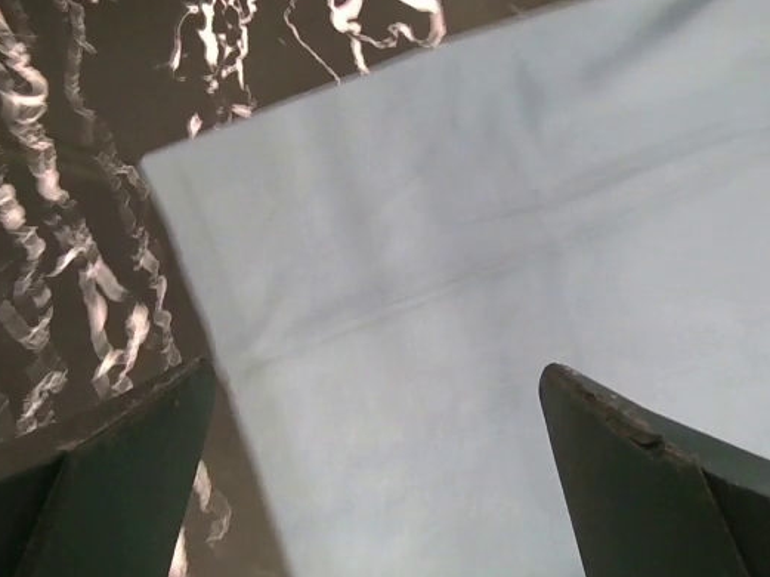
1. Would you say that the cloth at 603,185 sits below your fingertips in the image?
no
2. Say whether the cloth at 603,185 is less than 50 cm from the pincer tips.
yes
